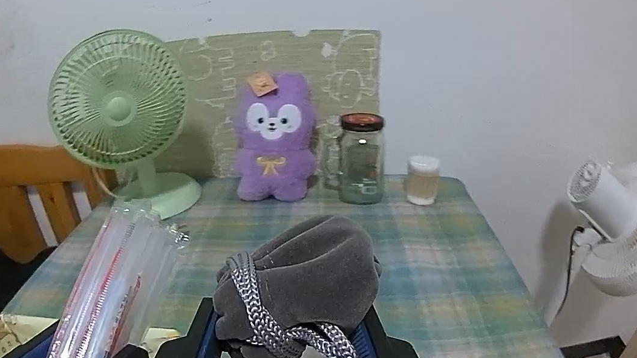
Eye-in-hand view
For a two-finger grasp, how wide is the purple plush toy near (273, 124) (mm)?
123 mm.

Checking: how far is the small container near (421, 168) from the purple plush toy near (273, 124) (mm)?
254 mm.

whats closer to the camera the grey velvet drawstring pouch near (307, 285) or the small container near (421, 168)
The grey velvet drawstring pouch.

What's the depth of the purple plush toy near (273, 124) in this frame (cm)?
60.5 cm.

